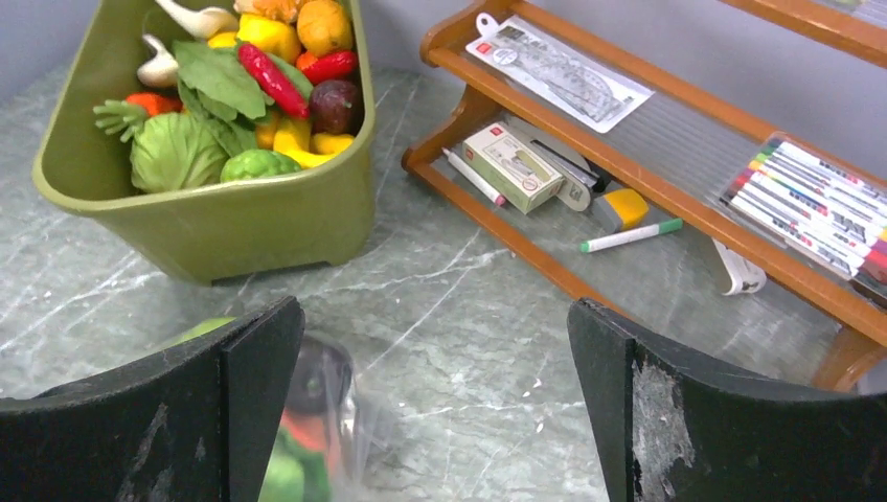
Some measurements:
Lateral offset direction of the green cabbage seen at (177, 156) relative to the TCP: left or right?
It's left for the green cabbage seen at (177, 156).

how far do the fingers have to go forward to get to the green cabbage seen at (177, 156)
About 27.3 cm along the axis.

